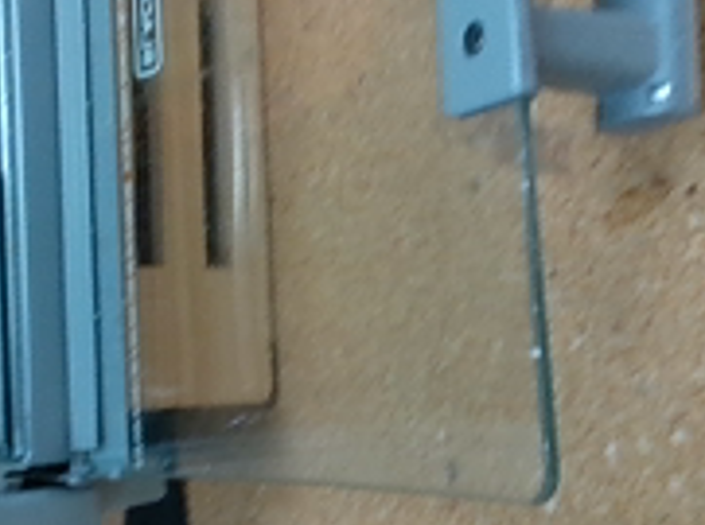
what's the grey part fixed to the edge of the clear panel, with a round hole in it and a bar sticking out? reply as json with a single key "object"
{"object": "handle"}
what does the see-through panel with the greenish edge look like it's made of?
glass, by the look of it
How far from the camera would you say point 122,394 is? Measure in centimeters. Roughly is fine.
33 cm.
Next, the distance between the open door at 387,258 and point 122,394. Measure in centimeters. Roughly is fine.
8 cm.
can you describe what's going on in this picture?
it's a blurry close-up of a clear panel with rounded corners and a grey handle, over a speckled tan surface. grey metal framing runs down the left side, and next to it there's a tan shape with dark slots showing in or through the panel. nothing seems to be gripping anything.
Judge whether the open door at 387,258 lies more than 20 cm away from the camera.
Yes.
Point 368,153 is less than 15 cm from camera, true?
No.
